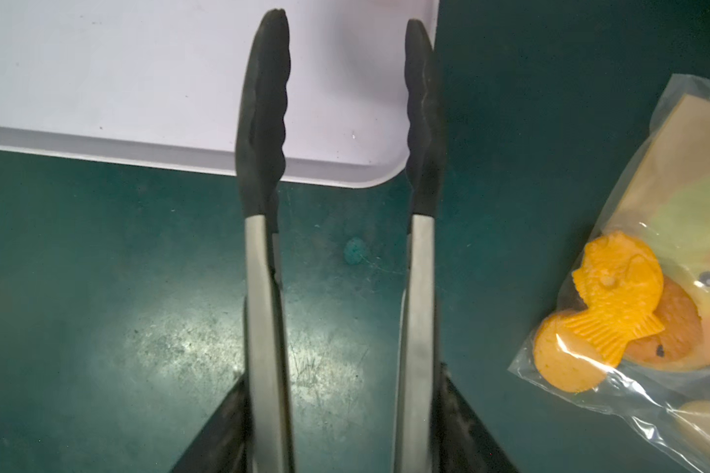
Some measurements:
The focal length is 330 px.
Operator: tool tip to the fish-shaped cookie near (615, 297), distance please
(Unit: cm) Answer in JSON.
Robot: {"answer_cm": 15.8}
